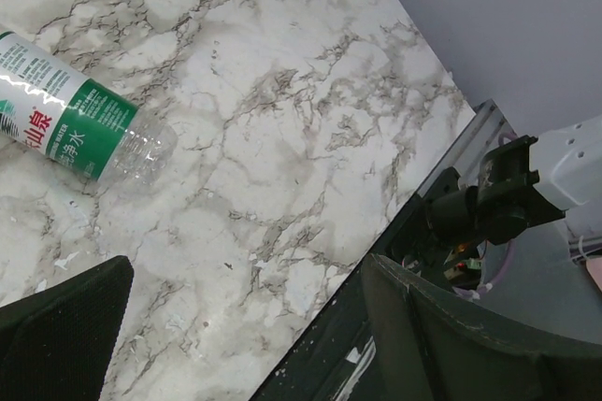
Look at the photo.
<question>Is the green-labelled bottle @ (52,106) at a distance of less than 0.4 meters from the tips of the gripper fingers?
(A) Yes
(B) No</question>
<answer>A</answer>
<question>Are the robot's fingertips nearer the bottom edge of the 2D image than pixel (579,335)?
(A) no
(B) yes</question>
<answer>A</answer>
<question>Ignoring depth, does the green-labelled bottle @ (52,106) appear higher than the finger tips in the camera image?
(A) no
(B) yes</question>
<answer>B</answer>
